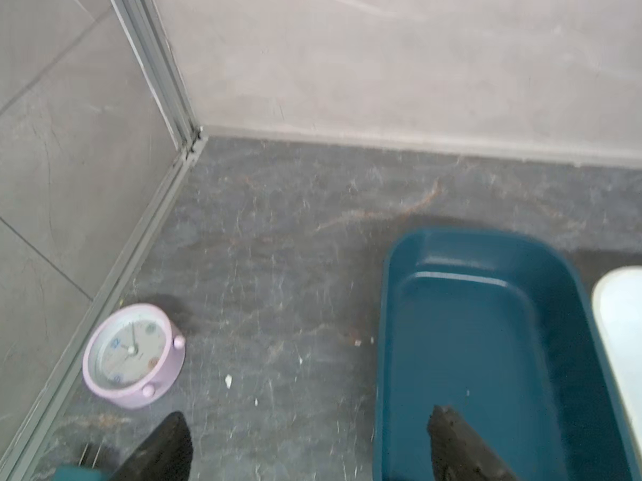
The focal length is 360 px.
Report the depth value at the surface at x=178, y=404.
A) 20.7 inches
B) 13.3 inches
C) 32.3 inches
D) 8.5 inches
B)

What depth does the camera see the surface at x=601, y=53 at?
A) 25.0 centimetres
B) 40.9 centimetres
B)

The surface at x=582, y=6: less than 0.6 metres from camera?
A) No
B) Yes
B)

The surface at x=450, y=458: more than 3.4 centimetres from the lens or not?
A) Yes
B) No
A)

